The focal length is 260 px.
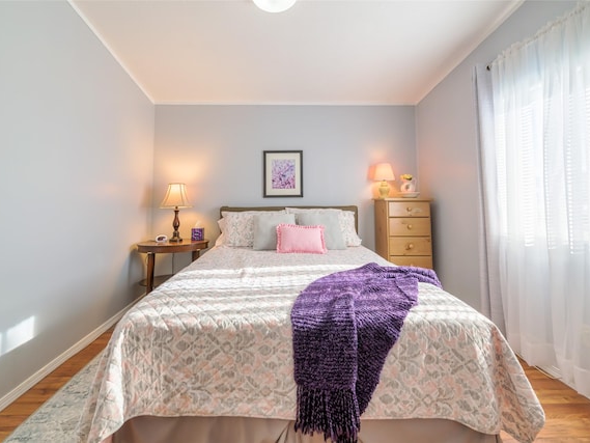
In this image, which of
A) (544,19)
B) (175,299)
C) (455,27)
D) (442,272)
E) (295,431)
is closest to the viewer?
(295,431)

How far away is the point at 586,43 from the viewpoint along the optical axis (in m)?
1.31

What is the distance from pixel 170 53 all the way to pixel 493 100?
2729 mm

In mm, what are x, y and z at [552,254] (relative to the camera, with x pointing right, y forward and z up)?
(1525, 1486, -197)

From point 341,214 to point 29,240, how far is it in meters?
2.44

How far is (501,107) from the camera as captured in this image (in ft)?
6.23

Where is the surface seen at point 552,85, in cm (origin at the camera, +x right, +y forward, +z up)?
(153, 149, 81)

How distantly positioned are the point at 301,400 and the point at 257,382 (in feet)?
0.55

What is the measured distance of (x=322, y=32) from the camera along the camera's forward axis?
81.2 inches

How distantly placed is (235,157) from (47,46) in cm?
182

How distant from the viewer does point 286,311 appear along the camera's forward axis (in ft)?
3.39

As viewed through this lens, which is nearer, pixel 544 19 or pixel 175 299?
pixel 175 299

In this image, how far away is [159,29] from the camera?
80.8 inches

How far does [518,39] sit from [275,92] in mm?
2224

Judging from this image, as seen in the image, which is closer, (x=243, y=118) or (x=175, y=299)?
(x=175, y=299)

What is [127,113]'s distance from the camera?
264 centimetres

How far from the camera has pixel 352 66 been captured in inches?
99.7

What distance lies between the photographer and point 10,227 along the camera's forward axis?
145 cm

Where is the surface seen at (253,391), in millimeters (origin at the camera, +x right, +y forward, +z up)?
(-146, 938, -609)

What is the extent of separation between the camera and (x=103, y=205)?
2264 millimetres

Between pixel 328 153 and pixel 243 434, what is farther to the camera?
pixel 328 153

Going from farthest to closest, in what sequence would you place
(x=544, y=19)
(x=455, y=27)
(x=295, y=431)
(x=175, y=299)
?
1. (x=455, y=27)
2. (x=544, y=19)
3. (x=175, y=299)
4. (x=295, y=431)

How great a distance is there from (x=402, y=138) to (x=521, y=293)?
7.36ft
